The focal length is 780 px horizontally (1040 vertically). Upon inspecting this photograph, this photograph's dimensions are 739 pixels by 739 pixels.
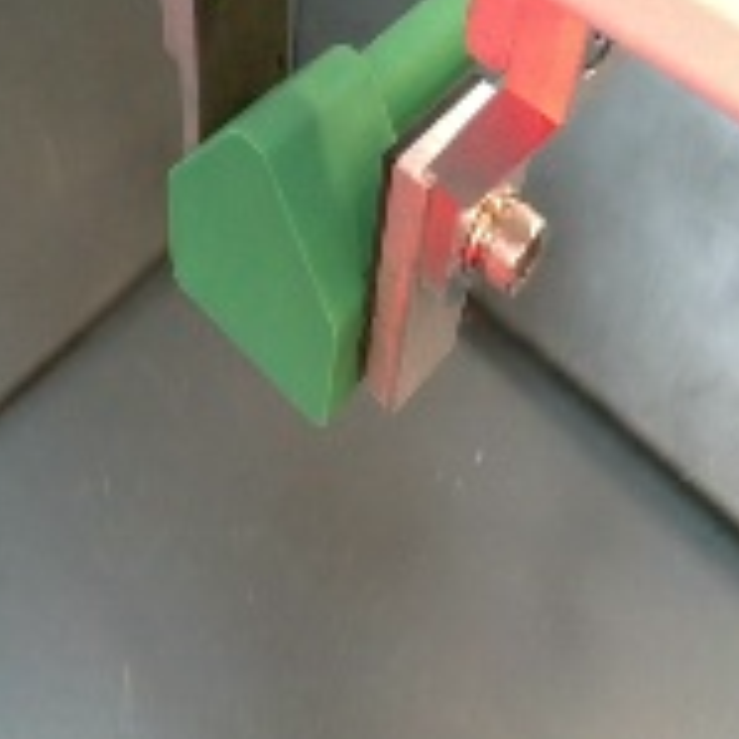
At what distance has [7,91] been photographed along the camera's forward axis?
25.8 centimetres

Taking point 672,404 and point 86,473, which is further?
point 672,404

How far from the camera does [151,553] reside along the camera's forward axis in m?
0.252

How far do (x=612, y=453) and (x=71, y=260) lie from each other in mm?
209

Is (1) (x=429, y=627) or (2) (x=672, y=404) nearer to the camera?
(1) (x=429, y=627)

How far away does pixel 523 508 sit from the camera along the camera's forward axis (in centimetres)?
28.7

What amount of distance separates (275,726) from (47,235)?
15.2cm

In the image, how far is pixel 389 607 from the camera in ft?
0.851

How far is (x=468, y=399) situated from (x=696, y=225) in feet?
0.299

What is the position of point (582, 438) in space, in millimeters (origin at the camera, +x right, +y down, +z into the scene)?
(79, 20, 306)

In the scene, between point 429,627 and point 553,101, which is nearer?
point 553,101

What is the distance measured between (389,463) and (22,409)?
0.441 ft

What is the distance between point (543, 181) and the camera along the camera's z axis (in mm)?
311

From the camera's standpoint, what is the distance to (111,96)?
28.5 cm

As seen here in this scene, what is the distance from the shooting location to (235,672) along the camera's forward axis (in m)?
0.239

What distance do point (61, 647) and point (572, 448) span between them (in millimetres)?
191

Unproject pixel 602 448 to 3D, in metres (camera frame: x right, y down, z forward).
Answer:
(0.087, 0.023, 0.306)

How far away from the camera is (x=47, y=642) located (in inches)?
9.11

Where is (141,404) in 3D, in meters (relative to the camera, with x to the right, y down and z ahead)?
(-0.084, 0.010, 0.279)

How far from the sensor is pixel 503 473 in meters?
0.293

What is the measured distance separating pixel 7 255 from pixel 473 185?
202 mm

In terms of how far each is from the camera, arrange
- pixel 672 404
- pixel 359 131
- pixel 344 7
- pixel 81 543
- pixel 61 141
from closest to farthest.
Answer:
pixel 359 131
pixel 81 543
pixel 61 141
pixel 672 404
pixel 344 7

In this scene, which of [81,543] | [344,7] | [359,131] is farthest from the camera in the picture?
[344,7]
